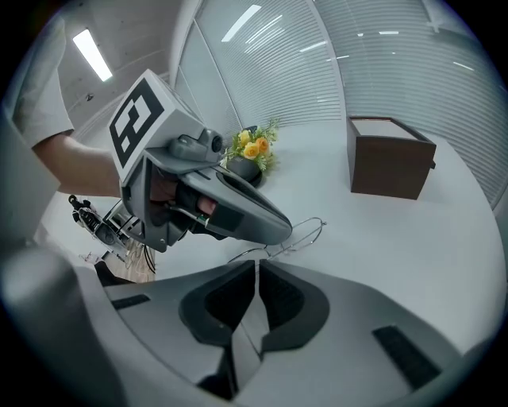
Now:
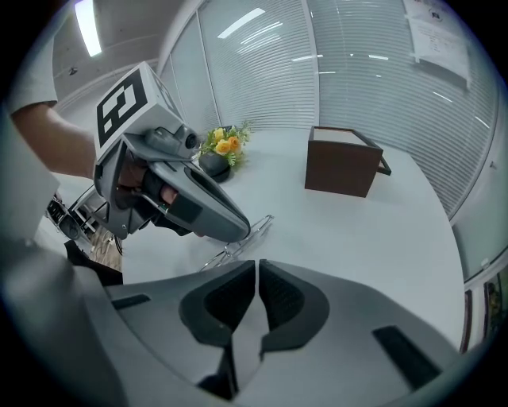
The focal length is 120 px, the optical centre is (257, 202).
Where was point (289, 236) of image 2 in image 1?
[341, 253]
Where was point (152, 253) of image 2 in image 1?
[188, 270]
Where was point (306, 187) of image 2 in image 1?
[353, 190]
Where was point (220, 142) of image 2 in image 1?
[247, 146]
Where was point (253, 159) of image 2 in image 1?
[284, 159]
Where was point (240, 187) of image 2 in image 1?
[277, 192]
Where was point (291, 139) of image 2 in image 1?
[320, 133]
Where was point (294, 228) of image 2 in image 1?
[345, 243]
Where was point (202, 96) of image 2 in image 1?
[219, 101]
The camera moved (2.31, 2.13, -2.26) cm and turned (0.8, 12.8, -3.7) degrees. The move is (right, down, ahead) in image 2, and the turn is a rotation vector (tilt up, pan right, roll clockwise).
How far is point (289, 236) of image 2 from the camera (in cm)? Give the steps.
Match in image 1: (341, 253)
Lens distortion: too large to triangulate
Depth ≈ 16.4 cm
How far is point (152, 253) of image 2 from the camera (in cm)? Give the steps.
Match in image 1: (188, 270)
Lens distortion: too large to triangulate
Depth ≈ 17.0 cm
